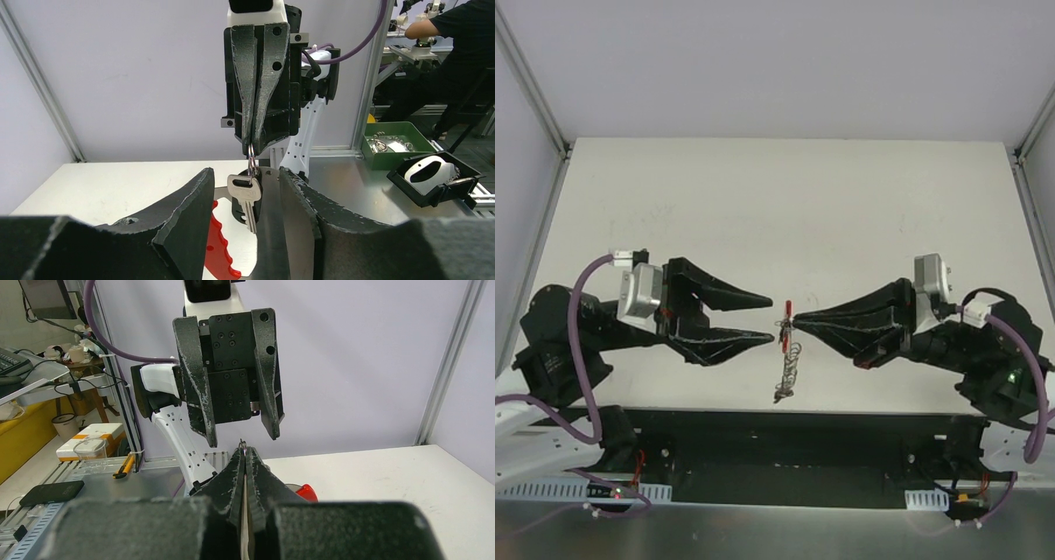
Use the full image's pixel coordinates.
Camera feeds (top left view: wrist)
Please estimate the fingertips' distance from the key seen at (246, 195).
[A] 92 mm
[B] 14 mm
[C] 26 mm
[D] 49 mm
C
